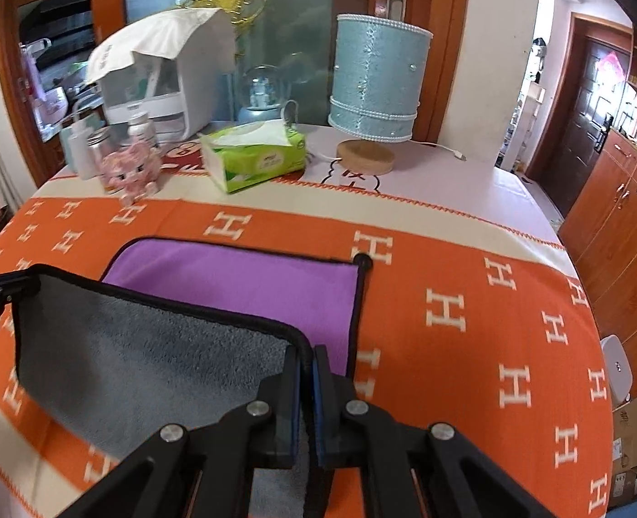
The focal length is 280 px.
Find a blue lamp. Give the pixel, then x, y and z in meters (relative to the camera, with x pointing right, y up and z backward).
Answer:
[376, 90], at (0.081, 0.230, -0.323)

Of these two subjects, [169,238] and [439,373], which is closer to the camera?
[439,373]

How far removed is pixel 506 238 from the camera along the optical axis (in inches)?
13.96

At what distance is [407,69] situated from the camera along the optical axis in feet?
0.972

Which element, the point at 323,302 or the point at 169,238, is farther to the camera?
the point at 169,238

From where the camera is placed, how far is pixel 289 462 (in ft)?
0.186

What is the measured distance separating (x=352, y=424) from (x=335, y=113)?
1.357 ft

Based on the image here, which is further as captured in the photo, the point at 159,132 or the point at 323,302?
the point at 159,132

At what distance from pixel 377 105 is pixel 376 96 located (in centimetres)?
1.3

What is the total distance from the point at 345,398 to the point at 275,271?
8.06 inches

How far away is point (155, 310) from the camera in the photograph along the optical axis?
14.7 cm

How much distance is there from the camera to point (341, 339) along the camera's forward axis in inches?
9.06

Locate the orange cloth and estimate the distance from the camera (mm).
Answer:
(486, 313), 263 mm

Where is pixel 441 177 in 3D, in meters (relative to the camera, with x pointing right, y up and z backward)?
(0.221, 0.150, -0.454)

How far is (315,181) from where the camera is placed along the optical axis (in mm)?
406

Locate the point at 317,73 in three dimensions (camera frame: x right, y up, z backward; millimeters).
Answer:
(3, 434, -548)

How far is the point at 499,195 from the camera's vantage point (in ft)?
1.456

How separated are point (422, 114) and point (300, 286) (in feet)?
1.593

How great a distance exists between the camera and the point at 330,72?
0.541 meters
